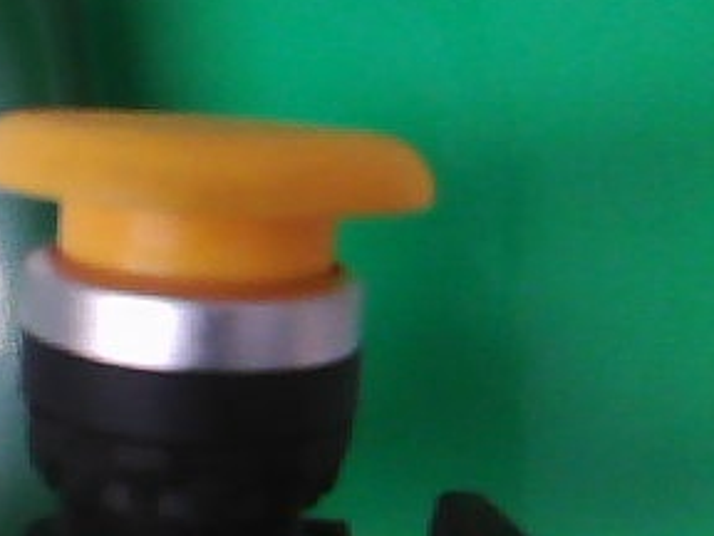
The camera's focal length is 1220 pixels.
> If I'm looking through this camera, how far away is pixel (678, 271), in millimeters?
Its depth is about 314 mm.
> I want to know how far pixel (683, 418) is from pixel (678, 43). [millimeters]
About 91 mm.
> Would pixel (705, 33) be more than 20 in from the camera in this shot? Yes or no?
no
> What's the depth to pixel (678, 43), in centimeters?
The camera is 31.3 cm from pixel (678, 43).
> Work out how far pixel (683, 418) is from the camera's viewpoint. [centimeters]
Somewhere near 31.4 cm.
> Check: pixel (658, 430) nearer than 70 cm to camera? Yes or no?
yes
